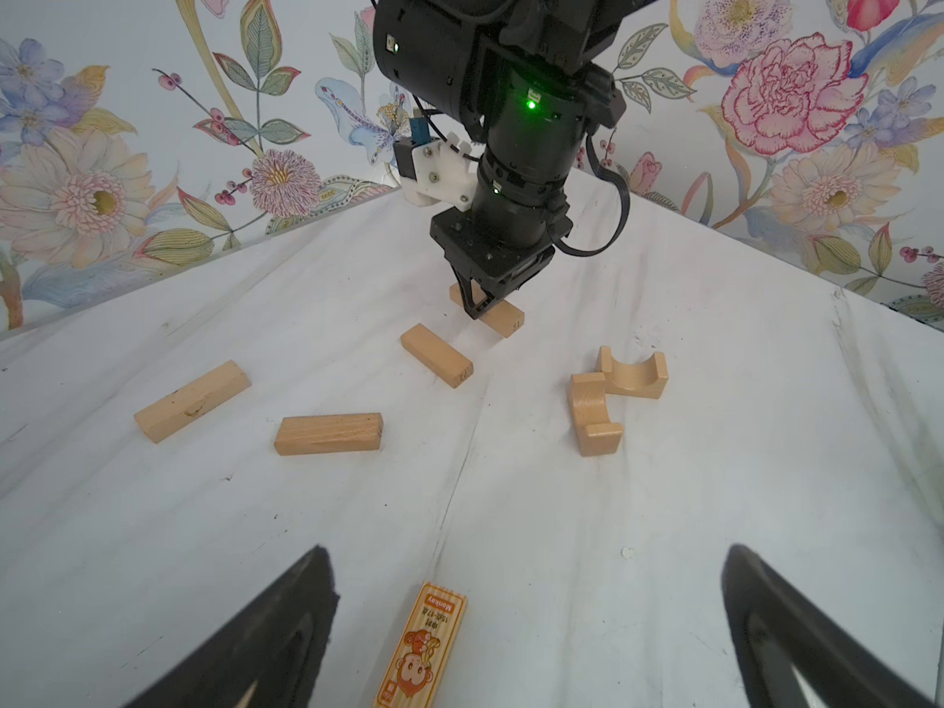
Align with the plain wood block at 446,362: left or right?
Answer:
Left
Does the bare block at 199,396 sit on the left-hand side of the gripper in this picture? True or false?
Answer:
True
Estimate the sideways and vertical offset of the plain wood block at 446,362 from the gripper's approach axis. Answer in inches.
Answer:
Left 2.8 inches and down 3.6 inches
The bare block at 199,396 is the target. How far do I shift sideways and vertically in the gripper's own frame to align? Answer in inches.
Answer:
Left 10.6 inches and down 3.8 inches
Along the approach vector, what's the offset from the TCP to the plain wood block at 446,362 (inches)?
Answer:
10.3 inches
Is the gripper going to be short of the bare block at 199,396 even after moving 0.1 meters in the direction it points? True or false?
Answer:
True
